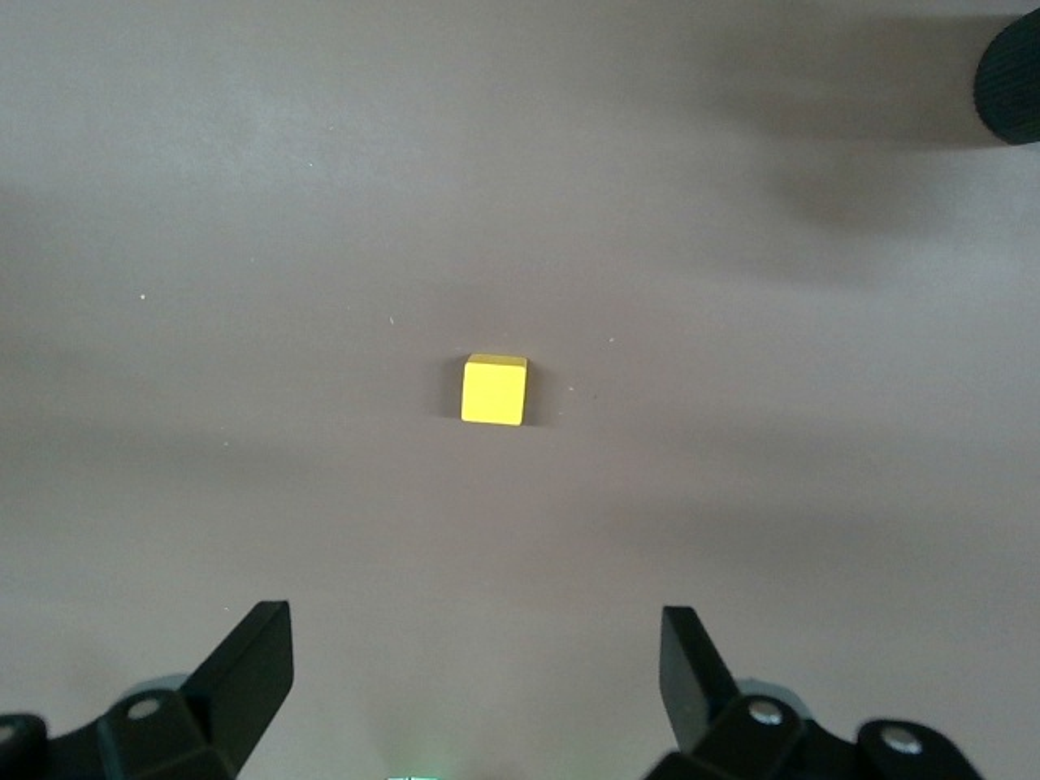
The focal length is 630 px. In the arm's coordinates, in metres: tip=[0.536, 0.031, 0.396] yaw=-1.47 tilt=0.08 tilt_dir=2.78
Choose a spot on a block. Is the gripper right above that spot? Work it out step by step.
Block: at (494, 390)
Where the gripper would land: (521, 385)
Error right in the image ~ -0.021 m
Error up in the image ~ -0.004 m
Image right, in the arm's axes = (cos(yaw), sin(yaw)) = (cos(-1.47), sin(-1.47)) = (0.101, -0.995)
Image up, in the arm's axes = (-sin(yaw), cos(yaw)) = (0.995, 0.101)
Move = error right * image right + error up * image up = -0.021 * (0.101, -0.995) + (-0.004) * (0.995, 0.101) = (-0.006, 0.020) m
Target = tip + move = (0.536, 0.031) + (-0.006, 0.020) = (0.530, 0.051) m
Distance to move = sqrt((-0.006)**2 + 0.020**2) = 0.021 m
Lined up (within 0.02 m)? 0.021 >= 0.02, so no
